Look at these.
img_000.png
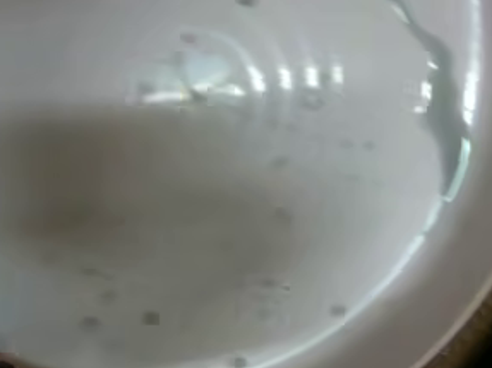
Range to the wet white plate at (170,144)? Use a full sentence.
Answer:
In this image, the depth of the wet white plate at (170,144) is roughly 14.7 cm.
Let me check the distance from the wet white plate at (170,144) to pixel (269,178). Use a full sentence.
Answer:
Going straight from the wet white plate at (170,144) to pixel (269,178) covers 2.9 cm.
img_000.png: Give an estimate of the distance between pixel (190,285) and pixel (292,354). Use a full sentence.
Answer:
The 3D distance between pixel (190,285) and pixel (292,354) comes to 3.7 cm.
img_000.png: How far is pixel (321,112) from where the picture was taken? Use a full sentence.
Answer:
The depth of pixel (321,112) is 15.4 cm.
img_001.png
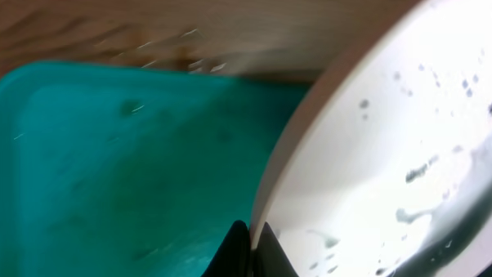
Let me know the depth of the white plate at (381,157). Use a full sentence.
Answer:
The estimated depth of the white plate at (381,157) from the camera is 9.8 cm.
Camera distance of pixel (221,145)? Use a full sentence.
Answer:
The range from the camera to pixel (221,145) is 22.8 cm.
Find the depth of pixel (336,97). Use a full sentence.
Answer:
In camera coordinates, pixel (336,97) has a depth of 8.4 cm.
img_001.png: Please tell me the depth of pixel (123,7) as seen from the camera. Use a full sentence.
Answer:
From the look of it, pixel (123,7) is 20.5 cm from the camera.
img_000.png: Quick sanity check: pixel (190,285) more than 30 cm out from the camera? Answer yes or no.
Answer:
No.
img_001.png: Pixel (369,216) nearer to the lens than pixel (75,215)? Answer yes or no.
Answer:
Yes.
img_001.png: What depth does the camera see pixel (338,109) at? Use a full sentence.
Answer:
Looking through the camera, pixel (338,109) is about 8.6 cm away.
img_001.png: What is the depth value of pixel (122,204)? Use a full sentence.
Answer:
Pixel (122,204) lies at roughly 22.3 cm from the camera.
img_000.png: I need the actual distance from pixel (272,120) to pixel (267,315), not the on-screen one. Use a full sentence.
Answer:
As the crow flies, pixel (272,120) to pixel (267,315) is 5.7 cm.
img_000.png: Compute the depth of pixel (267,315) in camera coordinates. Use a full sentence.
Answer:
The camera depth at pixel (267,315) is 16.3 cm.
